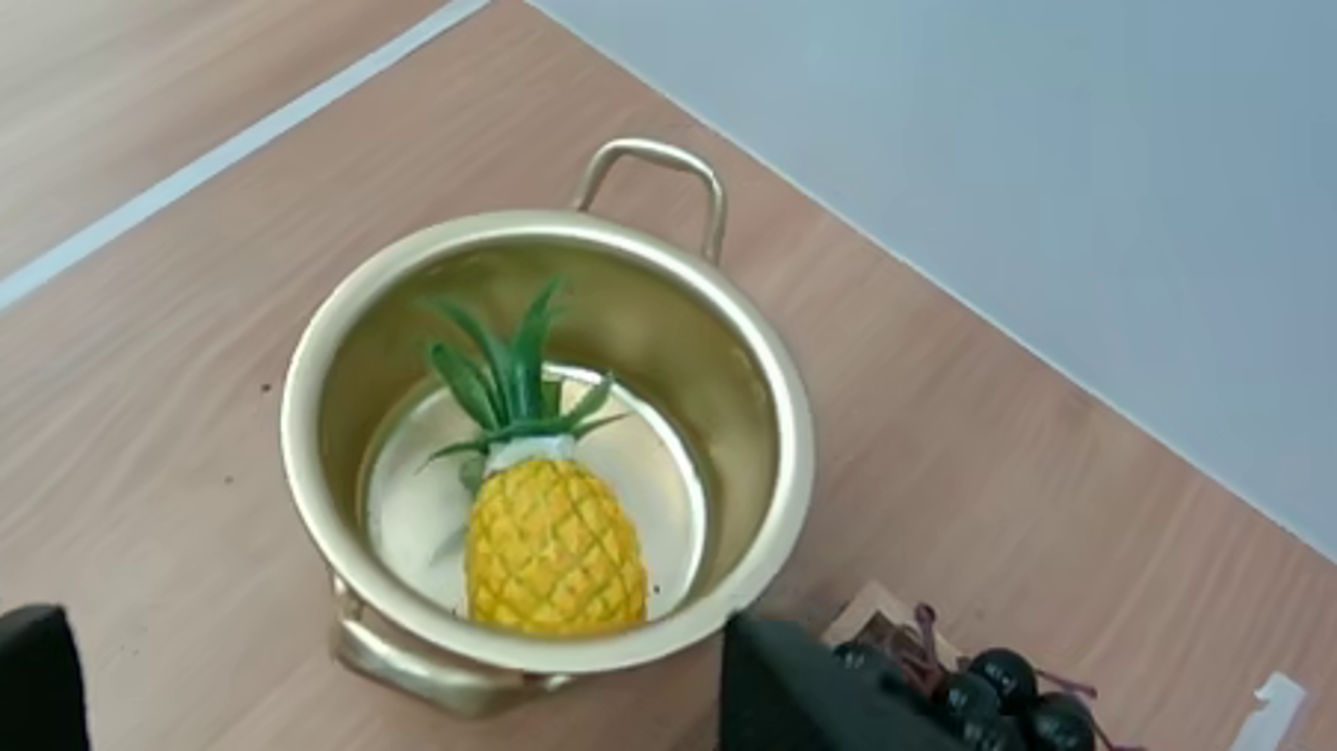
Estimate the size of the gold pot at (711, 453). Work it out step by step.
Actual span ≈ 16.2 cm
Opposite edges: (311, 531), (780, 342)
Span in the image = sqrt((780 - 311)^2 + (531 - 342)^2) = 506 px
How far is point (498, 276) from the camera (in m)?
0.41
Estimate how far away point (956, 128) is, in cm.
43.9
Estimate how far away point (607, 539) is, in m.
0.35
